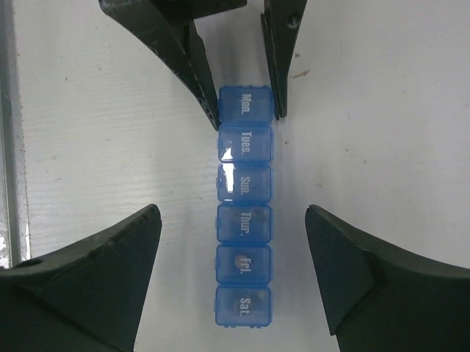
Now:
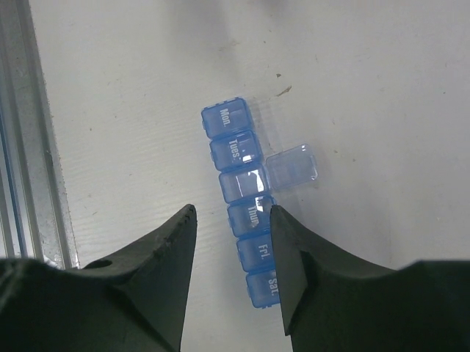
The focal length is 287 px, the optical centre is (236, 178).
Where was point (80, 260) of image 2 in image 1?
[31, 233]
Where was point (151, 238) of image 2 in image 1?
on the gripper
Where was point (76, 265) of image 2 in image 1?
[26, 238]
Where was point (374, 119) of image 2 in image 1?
[392, 121]
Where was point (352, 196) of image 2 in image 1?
[358, 201]
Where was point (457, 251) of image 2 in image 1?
hidden
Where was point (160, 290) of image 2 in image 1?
on the gripper
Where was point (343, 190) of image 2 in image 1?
[349, 193]
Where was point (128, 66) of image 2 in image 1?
hidden
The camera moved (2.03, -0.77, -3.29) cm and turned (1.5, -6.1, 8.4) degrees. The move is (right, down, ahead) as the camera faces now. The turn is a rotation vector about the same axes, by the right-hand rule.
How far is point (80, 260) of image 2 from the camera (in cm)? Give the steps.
In image 1: (31, 233)
Lens distortion: small
Corrected for the turn = (31, 233) rotated by (-1.5, 6.1, -8.4) degrees = (83, 263)
Parallax in x = 83 - 80 = 3 px, too small to triangulate
Depth by eye ≈ 27.4 cm
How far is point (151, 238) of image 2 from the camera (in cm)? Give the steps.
In image 1: it moves with the camera, so can't triangulate
Depth by eye ≈ 9.8 cm
